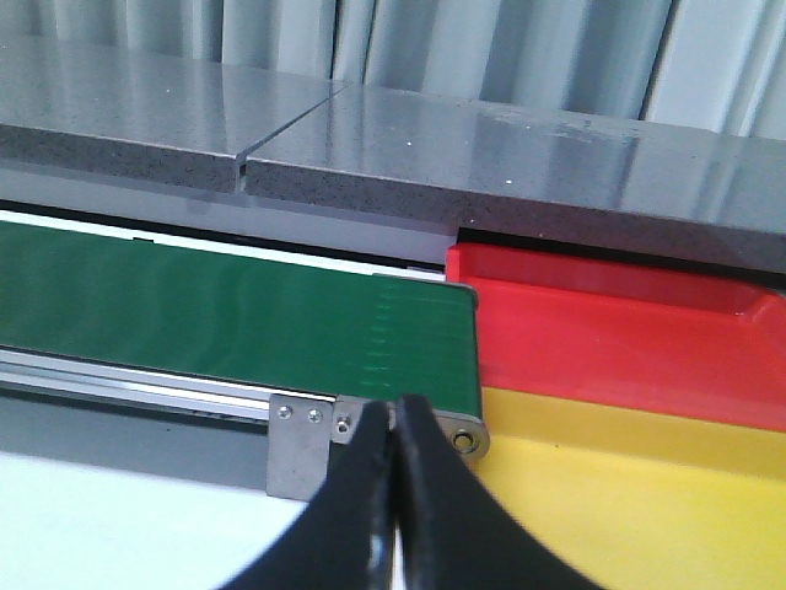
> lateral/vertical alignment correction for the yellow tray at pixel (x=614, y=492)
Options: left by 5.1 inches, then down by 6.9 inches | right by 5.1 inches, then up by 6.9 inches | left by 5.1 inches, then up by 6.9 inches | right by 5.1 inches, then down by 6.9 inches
right by 5.1 inches, then down by 6.9 inches
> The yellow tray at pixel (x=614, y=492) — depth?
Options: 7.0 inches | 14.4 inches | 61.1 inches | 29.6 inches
14.4 inches
